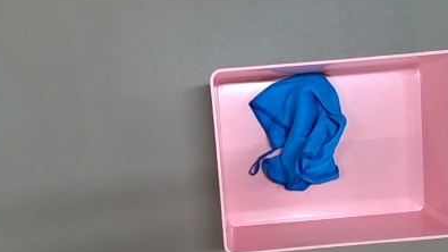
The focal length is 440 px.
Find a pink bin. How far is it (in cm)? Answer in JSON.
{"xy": [339, 237], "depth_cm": 60.3}
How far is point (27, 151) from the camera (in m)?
0.659
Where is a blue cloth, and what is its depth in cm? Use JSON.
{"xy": [299, 131], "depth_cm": 61.1}
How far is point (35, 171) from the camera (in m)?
0.662
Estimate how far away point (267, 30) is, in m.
0.636
